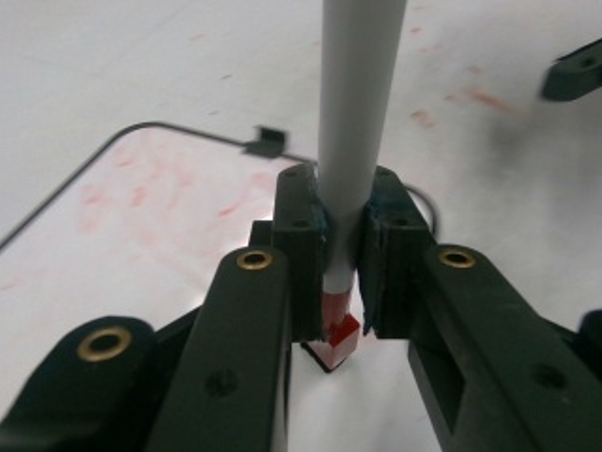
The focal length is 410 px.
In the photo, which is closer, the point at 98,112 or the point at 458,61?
the point at 98,112

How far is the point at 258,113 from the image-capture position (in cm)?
22.5

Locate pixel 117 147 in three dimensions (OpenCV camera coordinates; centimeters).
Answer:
(-9.0, -3.8, 20.3)

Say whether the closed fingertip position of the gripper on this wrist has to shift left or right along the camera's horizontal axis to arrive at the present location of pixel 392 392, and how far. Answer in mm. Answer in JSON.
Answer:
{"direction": "right", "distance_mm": 21}

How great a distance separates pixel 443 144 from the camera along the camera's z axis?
208mm

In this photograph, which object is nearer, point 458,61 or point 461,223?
point 461,223

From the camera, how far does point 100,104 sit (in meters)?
0.231

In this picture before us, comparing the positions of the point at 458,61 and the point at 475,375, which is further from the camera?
the point at 458,61

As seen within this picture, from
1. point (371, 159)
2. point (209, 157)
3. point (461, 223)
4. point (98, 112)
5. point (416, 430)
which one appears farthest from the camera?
point (98, 112)

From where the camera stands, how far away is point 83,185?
18.6 centimetres

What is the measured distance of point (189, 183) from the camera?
186mm

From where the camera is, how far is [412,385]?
0.421ft

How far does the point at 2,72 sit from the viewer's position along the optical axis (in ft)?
0.831

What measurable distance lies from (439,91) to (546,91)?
3.73 inches

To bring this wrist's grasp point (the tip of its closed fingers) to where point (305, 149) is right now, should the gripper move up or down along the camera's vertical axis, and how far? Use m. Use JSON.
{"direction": "up", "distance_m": 0.034}

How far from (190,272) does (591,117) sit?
0.228m

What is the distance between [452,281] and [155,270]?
0.395 ft

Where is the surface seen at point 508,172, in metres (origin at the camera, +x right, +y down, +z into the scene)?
(0.101, -0.026, 0.194)

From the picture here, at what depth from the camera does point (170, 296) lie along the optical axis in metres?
0.150

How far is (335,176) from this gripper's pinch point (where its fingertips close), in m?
0.024

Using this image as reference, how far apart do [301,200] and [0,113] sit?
22.0 centimetres

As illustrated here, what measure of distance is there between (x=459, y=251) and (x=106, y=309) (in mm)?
124

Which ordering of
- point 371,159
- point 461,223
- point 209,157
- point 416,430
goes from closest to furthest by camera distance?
point 371,159
point 416,430
point 461,223
point 209,157

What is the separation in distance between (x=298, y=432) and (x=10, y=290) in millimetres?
117

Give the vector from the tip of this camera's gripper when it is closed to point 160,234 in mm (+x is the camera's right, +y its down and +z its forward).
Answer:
(-65, 8, 61)

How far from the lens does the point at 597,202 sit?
0.594ft

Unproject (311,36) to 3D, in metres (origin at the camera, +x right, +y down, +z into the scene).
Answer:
(0.007, -0.130, 0.281)
